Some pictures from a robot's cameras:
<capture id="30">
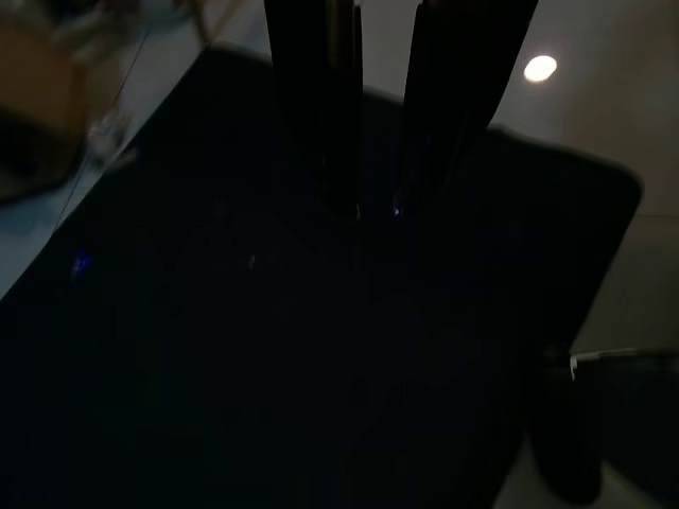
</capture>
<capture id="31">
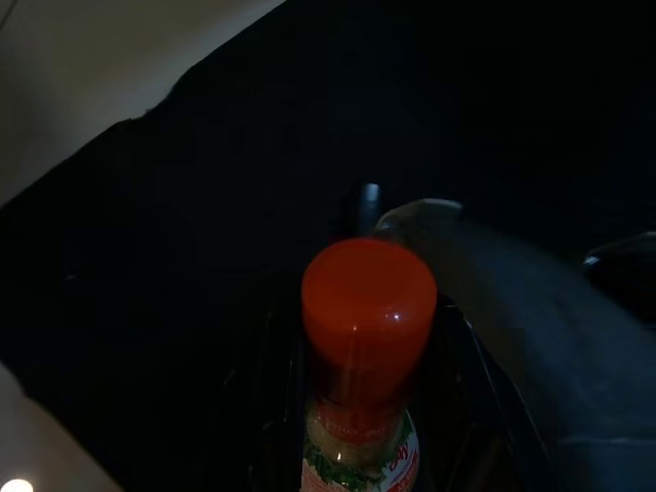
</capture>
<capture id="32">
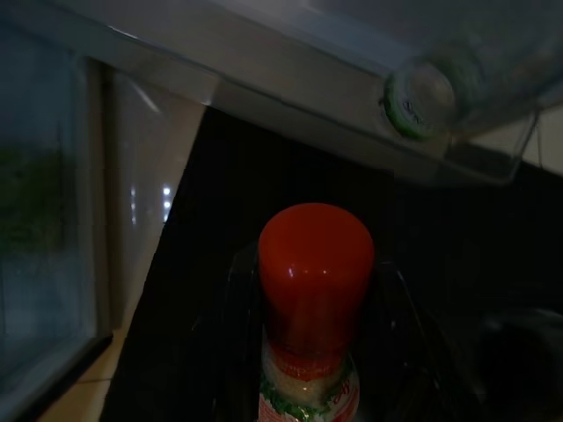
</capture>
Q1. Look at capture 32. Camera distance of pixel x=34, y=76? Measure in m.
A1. 0.441

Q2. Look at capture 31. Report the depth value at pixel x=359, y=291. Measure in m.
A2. 0.074

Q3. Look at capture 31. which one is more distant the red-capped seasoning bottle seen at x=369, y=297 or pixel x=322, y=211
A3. pixel x=322, y=211

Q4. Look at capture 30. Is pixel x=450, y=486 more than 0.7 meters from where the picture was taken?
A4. No

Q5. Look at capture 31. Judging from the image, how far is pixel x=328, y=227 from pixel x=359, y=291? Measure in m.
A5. 0.479

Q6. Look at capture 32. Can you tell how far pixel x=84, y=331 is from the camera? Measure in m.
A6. 0.504

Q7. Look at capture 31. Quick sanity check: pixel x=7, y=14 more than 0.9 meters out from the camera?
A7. No

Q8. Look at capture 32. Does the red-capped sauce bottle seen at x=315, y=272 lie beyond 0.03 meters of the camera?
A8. Yes

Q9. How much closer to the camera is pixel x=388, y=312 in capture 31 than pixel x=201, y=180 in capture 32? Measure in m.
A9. 0.507

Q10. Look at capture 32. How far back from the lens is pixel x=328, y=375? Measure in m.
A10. 0.089

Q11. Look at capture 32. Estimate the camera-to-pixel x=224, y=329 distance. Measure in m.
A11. 0.068

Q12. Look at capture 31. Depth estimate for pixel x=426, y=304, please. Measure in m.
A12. 0.075

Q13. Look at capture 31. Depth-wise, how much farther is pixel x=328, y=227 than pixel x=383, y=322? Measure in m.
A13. 0.482

